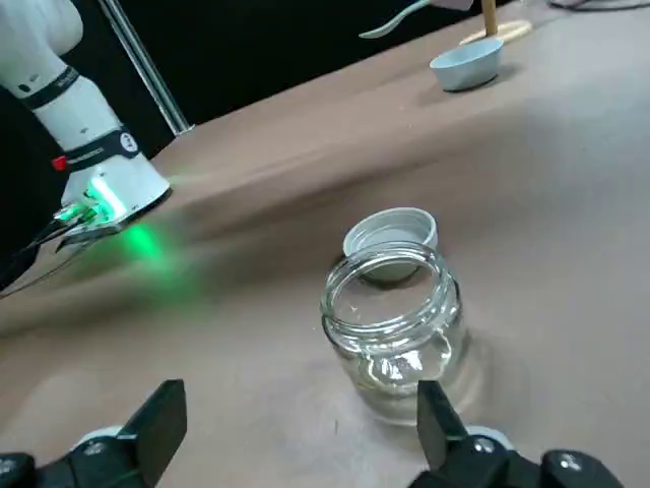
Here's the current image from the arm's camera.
left or right the bottle at pixel (x=395, y=325): Right.
